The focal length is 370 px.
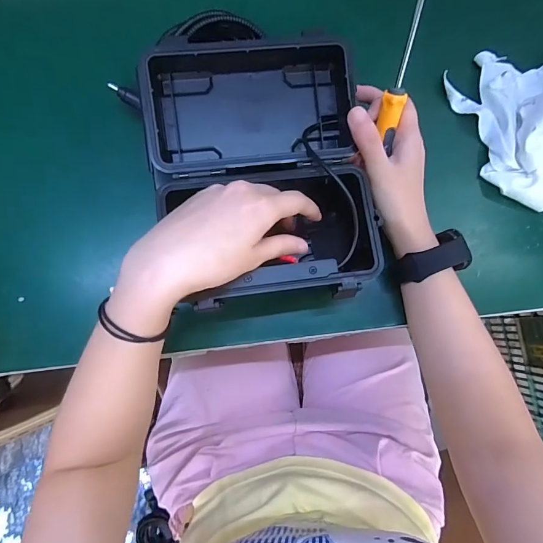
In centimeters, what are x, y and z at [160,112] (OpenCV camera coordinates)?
(-9.6, -13.9, 33.3)

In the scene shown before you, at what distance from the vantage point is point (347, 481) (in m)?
0.40

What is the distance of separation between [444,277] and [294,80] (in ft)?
0.75

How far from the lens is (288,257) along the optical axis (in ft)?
1.00

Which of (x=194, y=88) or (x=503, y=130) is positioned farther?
(x=503, y=130)

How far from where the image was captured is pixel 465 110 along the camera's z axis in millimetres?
398

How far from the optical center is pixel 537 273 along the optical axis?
401mm

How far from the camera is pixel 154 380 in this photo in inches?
12.72

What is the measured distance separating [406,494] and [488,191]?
35.6 centimetres

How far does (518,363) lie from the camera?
0.84 metres

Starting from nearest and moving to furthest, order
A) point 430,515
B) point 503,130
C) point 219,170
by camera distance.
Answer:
point 219,170 < point 503,130 < point 430,515

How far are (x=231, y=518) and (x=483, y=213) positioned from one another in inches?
17.06

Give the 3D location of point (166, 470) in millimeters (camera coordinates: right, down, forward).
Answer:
(-139, 264, 486)

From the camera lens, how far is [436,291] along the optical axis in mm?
343

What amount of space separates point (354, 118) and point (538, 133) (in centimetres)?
20.2

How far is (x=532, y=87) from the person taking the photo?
1.308 feet

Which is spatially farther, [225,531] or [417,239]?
[225,531]

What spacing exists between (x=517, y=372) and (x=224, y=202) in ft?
2.91

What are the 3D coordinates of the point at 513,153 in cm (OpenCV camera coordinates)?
(24.8, -12.0, 37.9)

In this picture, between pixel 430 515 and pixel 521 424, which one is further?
pixel 430 515

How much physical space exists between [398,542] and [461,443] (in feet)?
0.39

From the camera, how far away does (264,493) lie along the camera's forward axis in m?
0.40

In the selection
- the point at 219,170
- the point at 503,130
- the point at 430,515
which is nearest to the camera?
the point at 219,170
